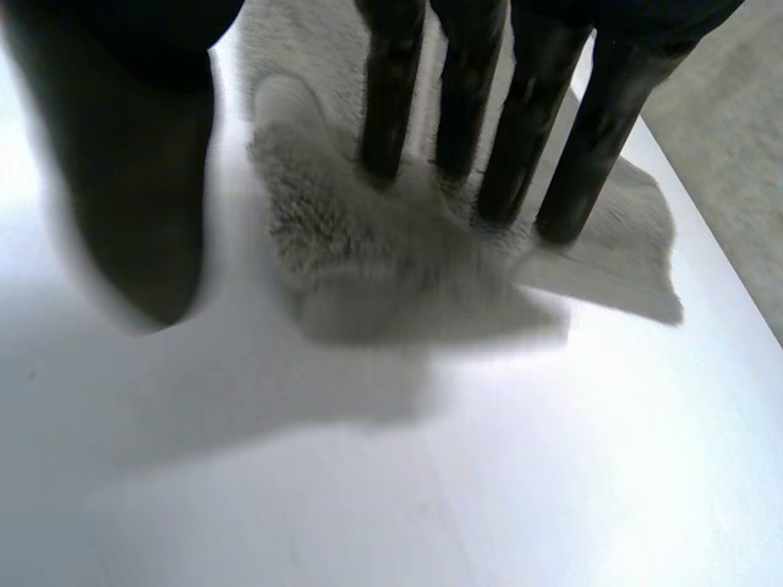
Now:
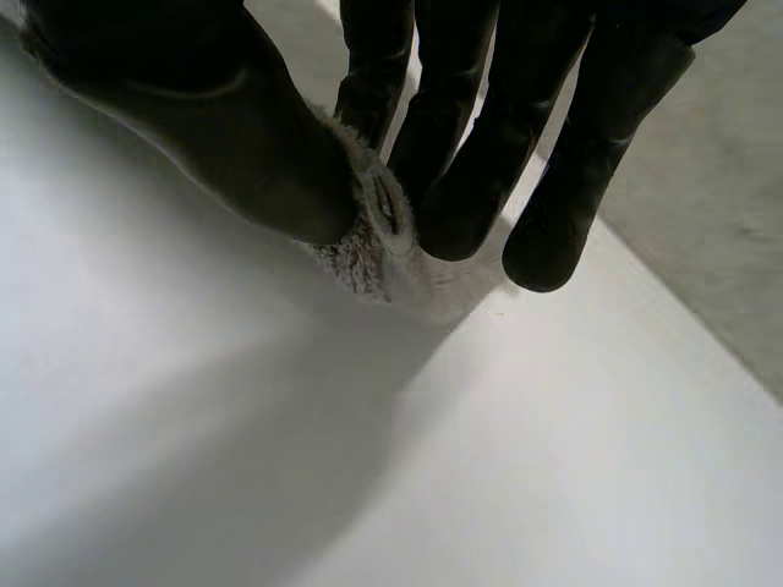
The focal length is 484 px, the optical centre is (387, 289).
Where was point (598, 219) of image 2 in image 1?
[762, 318]
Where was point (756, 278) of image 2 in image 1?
out of view
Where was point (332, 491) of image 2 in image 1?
out of view
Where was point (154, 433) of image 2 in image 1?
[178, 537]
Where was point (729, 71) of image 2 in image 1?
out of view
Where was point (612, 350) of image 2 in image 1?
out of view
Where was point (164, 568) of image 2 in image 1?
out of view
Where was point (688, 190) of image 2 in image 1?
out of view
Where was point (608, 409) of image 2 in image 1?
out of view
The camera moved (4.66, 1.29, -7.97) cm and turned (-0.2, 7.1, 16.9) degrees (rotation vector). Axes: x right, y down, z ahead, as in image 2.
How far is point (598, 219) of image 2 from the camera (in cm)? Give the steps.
In image 1: (762, 318)
Lens distortion: small
Without the rotation = (762, 318) rotated by (0.2, -7.1, -16.9) degrees = (668, 221)
Disparity in x = 668 - 598 = 70 px
Pixels from centre = 668 - 387 = 281 px
Depth = (focal length * move right - pixels from centre * move ahead) / disparity = (484 * 4.66 - 281 * (-7.97)) / 70 = (2255.44 - (-2239.57)) / 70 = 4495.01 / 70 = 64.2 cm
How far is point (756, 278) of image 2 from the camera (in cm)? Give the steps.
In image 1: out of view, so can't triangulate
Depth ~ 56.5 cm
